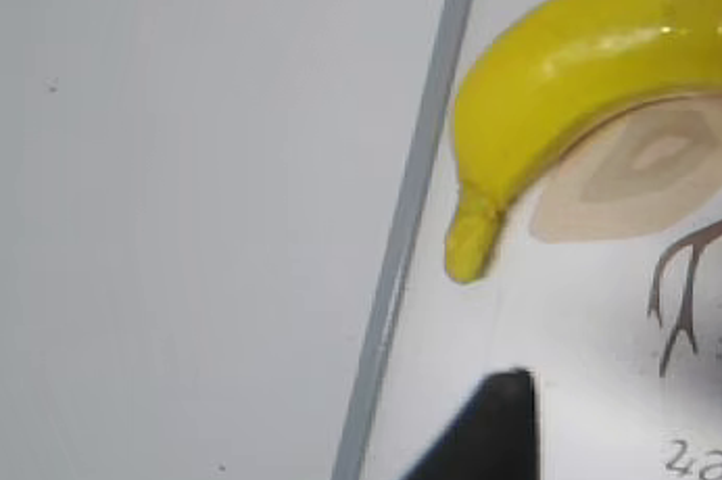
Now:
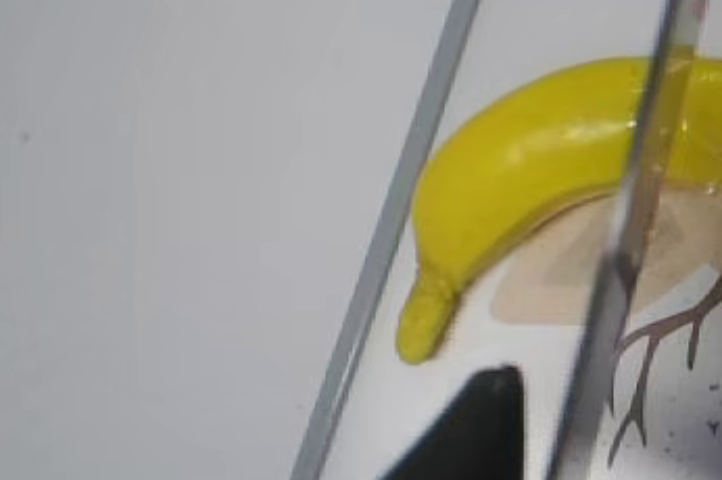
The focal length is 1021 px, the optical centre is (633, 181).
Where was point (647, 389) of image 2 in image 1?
[694, 298]
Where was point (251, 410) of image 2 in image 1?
[304, 347]
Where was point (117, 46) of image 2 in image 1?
out of view
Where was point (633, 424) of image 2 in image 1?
[682, 333]
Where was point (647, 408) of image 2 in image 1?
[696, 316]
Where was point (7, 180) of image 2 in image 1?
[41, 139]
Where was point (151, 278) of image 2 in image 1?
[193, 226]
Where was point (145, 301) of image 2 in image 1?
[189, 249]
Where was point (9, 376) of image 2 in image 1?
[64, 332]
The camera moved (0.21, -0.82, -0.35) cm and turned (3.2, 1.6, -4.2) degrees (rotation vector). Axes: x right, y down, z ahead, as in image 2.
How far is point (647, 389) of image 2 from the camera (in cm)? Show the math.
Same point in image 1: (694, 298)
Lens distortion: small
Without the rotation = (694, 298) rotated by (-3.2, -1.6, 4.2) degrees = (655, 359)
Parallax in y = 359 - 389 = -30 px
Pixels from centre = 359 - 181 = 178 px
Depth = (focal length * move down - pixels from centre * move ahead) / parallax = (1021 * (-0.82) - 178 * (-0.35)) / (-30) = (-837.22 - (-62.3)) / (-30) = -774.92 / (-30) = 25.8 cm
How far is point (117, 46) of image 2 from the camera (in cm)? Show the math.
Same point in image 1: out of view, so can't triangulate
Estimated depth ~ 30.1 cm
